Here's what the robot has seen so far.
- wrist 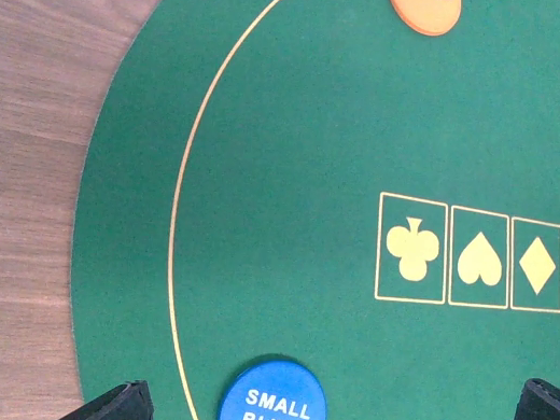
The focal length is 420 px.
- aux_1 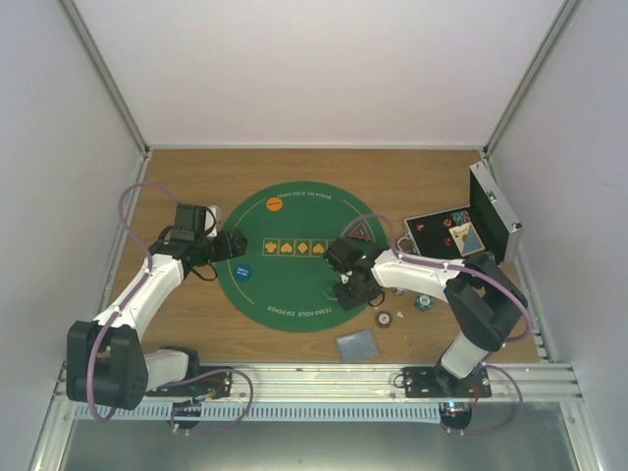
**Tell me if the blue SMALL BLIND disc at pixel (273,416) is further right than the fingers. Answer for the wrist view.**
Nope

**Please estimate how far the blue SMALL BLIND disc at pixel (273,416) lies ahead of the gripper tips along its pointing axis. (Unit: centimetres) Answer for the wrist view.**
6.5 centimetres

